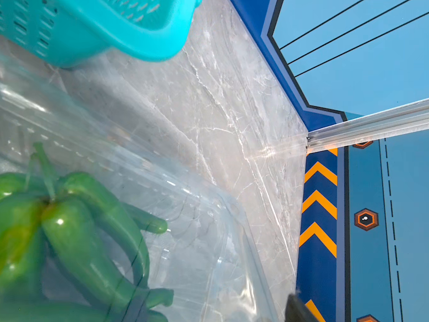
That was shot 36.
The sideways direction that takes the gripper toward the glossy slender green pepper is left.
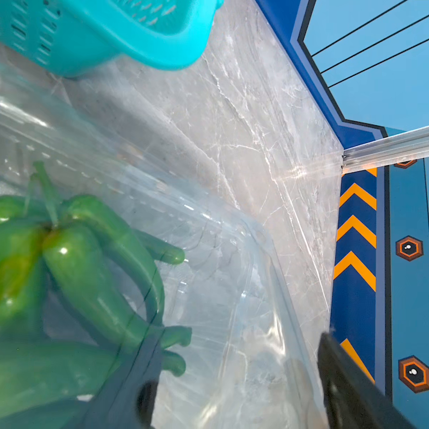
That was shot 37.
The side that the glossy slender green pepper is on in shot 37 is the left.
